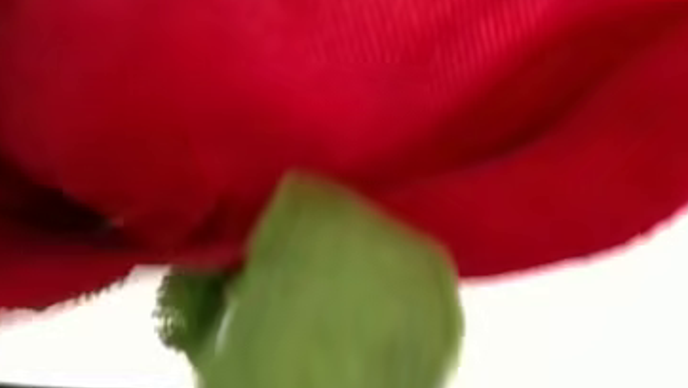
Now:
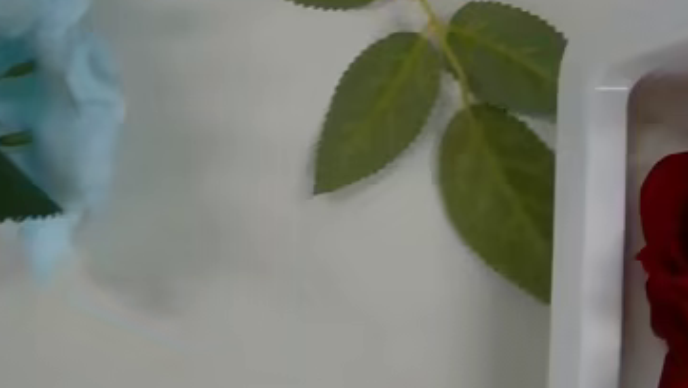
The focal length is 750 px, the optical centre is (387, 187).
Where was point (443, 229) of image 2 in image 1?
out of view
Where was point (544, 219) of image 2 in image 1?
out of view
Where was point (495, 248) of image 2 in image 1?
out of view
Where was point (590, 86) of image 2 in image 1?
out of view
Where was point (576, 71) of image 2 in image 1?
out of view
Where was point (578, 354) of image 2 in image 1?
out of view
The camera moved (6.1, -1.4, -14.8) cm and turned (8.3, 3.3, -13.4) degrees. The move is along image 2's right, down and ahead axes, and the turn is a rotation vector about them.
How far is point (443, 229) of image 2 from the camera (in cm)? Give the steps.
Match in image 1: out of view, so can't triangulate
Depth by eye ≈ 25.2 cm
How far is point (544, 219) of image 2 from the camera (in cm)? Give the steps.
Match in image 1: out of view, so can't triangulate
Depth by eye ≈ 24.9 cm
